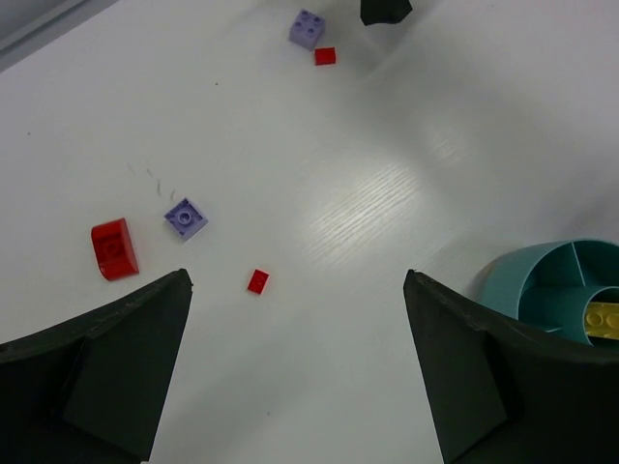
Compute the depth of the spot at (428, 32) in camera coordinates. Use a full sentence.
The distance from the camera to the spot at (428, 32) is 18.1in.
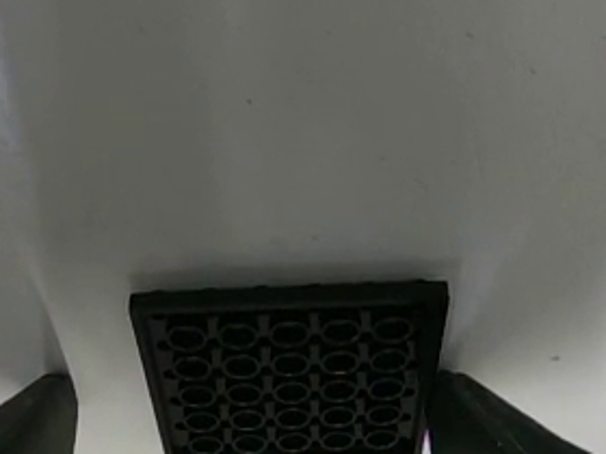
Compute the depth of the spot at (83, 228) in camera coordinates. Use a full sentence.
The distance from the camera to the spot at (83, 228) is 4.7in.
